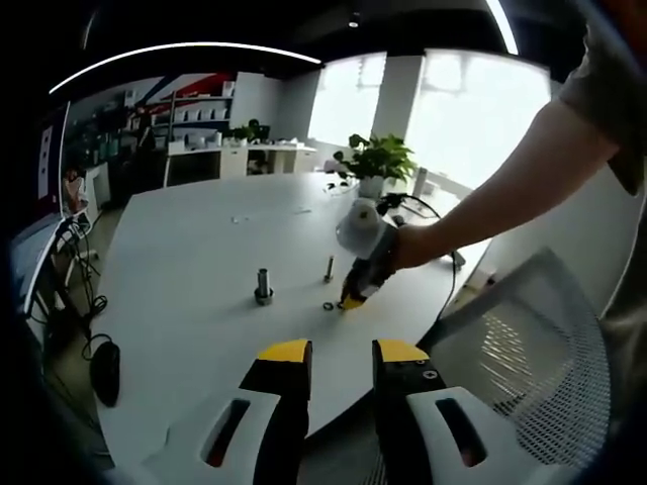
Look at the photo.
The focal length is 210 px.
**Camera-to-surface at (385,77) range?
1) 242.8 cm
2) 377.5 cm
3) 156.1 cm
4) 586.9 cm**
1) 242.8 cm

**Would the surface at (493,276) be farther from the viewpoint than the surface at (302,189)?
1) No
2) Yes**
2) Yes

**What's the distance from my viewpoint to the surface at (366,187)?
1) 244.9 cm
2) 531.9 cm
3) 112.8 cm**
3) 112.8 cm

